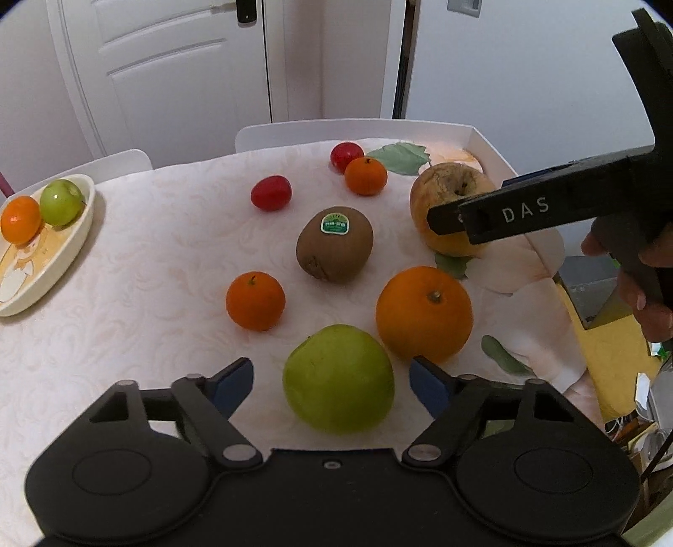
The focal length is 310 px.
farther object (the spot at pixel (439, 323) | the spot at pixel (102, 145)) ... The spot at pixel (102, 145)
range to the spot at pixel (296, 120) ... 111 centimetres
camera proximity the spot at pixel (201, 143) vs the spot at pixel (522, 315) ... The spot at pixel (522, 315)
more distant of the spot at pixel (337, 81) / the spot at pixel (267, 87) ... The spot at pixel (267, 87)
